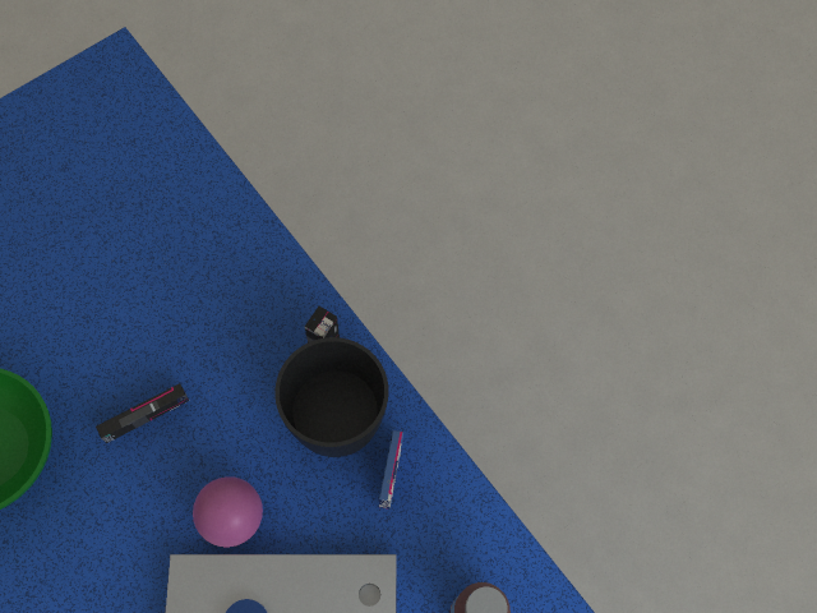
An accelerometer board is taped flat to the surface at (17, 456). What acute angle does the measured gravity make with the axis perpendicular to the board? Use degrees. about 1 deg
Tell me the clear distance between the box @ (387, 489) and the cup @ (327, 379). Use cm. about 1 centimetre
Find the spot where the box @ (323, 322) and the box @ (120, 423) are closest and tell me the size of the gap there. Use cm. about 12 centimetres
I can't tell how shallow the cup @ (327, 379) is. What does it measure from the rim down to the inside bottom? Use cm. about 6 centimetres
